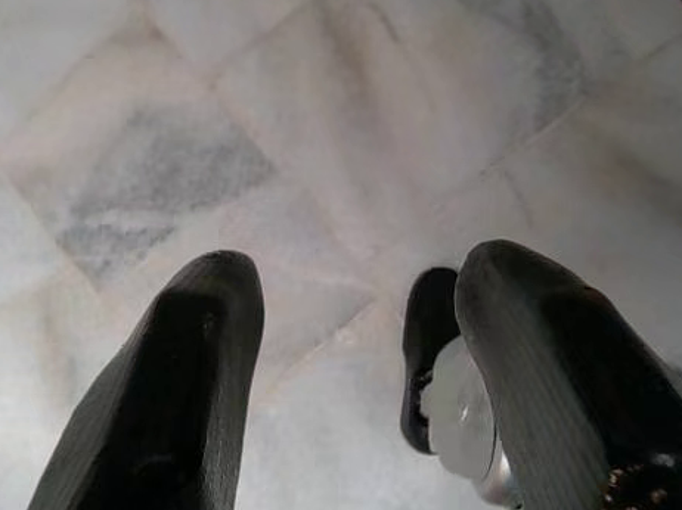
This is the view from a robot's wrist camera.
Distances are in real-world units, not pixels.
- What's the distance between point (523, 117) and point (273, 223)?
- ~12 inches.
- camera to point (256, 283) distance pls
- ~4 inches.
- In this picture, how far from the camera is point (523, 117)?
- ~26 inches.
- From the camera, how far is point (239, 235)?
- ~26 inches.
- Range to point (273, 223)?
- ~26 inches.
